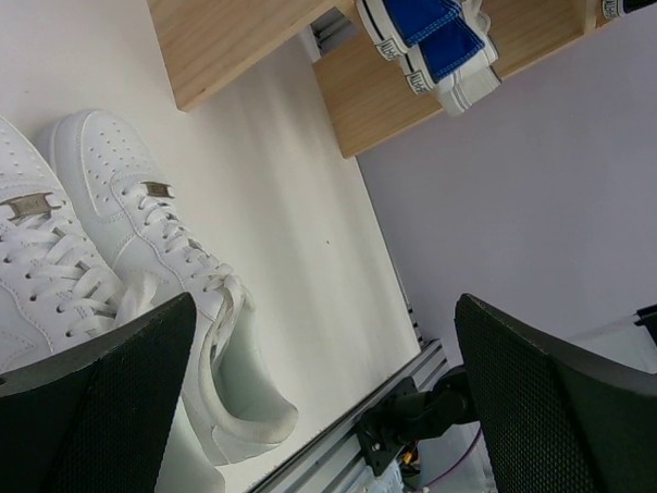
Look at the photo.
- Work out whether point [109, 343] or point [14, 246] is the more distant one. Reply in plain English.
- Point [14, 246] sits farther back.
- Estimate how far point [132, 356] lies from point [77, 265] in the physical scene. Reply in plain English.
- ~15.5 centimetres
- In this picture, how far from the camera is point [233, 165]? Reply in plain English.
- The camera is 51.2 centimetres from point [233, 165].
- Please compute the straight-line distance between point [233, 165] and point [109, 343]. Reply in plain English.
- Best guess: 43.4 centimetres.
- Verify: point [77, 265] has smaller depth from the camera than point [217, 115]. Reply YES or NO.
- YES
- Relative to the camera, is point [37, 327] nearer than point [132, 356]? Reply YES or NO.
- NO
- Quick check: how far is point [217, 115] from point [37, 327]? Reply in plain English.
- Looks like 37.1 centimetres.
